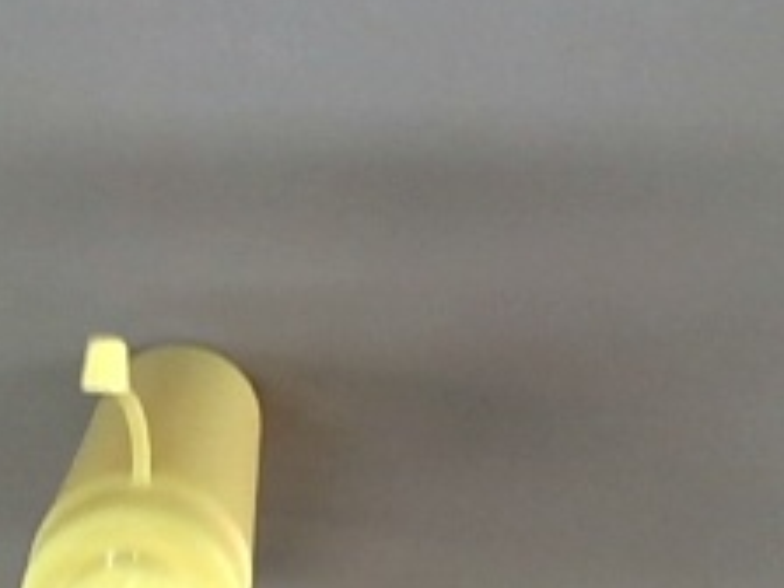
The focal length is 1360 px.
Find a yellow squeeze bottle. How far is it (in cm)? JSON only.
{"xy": [141, 561], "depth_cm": 36.1}
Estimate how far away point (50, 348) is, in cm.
52.4
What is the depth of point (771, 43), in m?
0.503
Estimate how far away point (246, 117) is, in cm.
50.9
